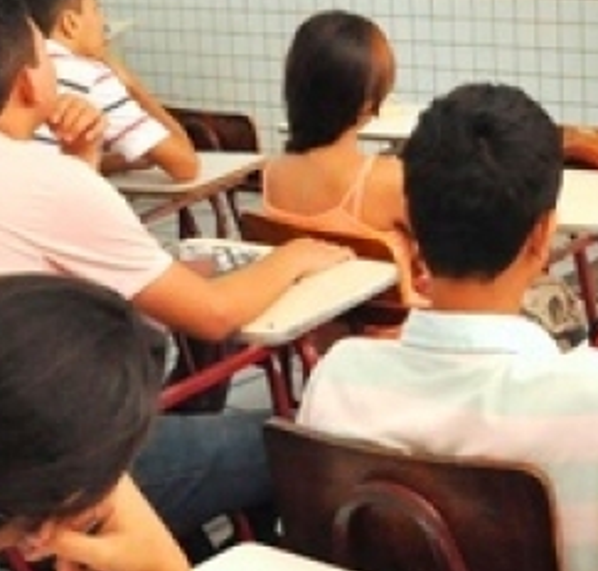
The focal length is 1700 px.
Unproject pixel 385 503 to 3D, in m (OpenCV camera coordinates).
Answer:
(0.09, 0.24, 1.87)

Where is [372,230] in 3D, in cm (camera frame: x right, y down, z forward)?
(13, -10, 312)

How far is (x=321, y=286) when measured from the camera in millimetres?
2826

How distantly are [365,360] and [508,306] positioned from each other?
0.18 meters

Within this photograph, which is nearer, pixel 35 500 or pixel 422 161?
pixel 35 500

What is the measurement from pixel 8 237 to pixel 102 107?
1287 millimetres

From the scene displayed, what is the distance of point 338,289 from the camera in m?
2.81

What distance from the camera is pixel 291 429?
6.34 ft

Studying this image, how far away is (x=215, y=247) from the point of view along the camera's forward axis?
3.12 metres

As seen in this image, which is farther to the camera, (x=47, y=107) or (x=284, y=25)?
(x=284, y=25)

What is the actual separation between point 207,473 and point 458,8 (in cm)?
415

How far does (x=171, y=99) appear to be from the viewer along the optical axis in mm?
7649

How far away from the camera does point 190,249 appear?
3.15 m

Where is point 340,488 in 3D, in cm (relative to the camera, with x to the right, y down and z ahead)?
(5, 23, 192)

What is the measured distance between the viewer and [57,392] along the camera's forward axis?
1.30m

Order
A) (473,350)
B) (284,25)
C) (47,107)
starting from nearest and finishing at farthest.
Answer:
1. (473,350)
2. (47,107)
3. (284,25)

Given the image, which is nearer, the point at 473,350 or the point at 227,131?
the point at 473,350

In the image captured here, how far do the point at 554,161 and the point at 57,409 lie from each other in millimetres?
899

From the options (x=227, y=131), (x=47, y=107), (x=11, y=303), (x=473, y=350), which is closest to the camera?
(x=11, y=303)

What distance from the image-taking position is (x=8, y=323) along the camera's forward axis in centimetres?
130

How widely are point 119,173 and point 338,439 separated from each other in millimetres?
2173

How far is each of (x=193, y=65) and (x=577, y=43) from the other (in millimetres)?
1974

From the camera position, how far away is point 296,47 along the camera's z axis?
123 inches
